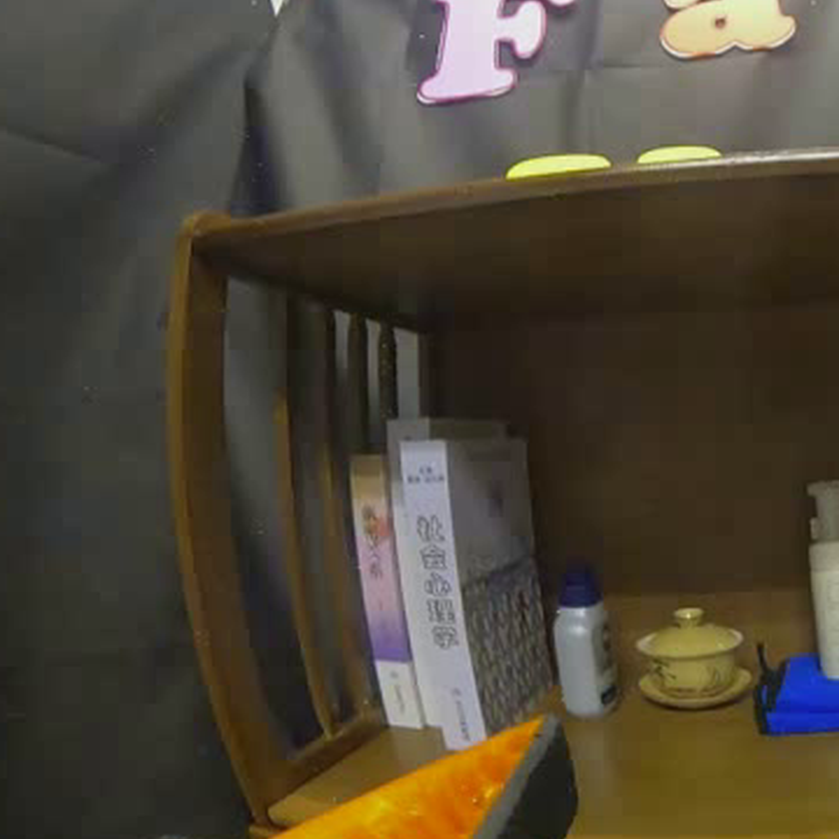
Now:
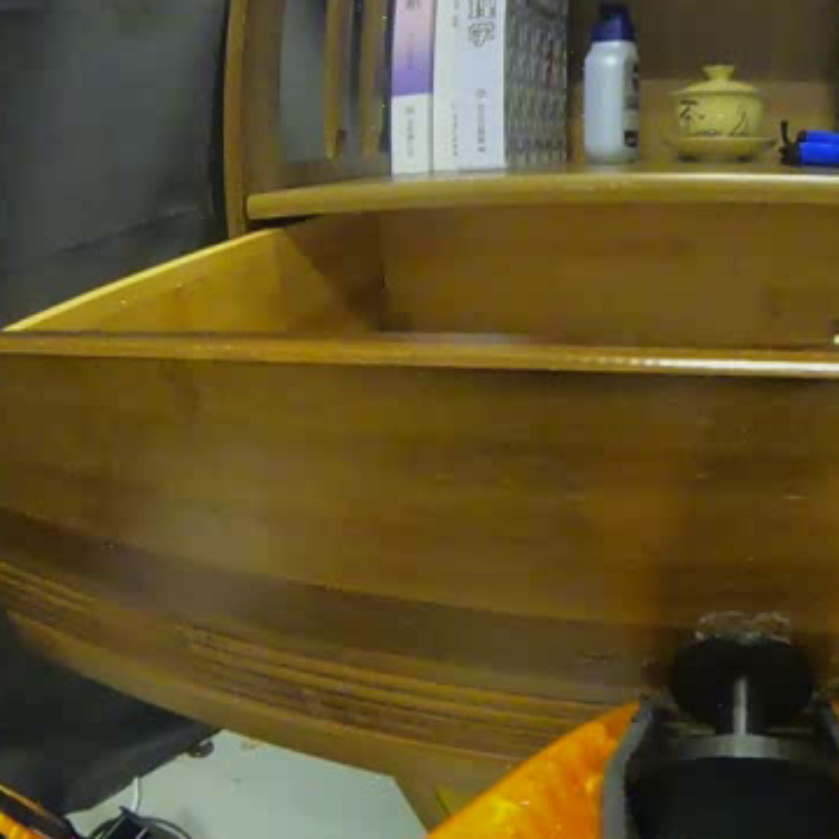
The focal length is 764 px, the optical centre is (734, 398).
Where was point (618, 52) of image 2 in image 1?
[585, 619]
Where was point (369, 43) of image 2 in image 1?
[339, 604]
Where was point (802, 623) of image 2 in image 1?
out of view
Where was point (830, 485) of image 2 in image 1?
out of view
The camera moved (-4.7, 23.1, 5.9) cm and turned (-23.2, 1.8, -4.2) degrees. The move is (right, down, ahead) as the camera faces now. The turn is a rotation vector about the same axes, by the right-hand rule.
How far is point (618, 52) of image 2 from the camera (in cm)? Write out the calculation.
Same point in image 1: (585, 619)
Lens distortion: too large to triangulate
Depth by eye ≈ 48.3 cm
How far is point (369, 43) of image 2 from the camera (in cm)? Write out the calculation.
Same point in image 1: (339, 604)
Lens distortion: too large to triangulate
Depth by eye ≈ 41.0 cm
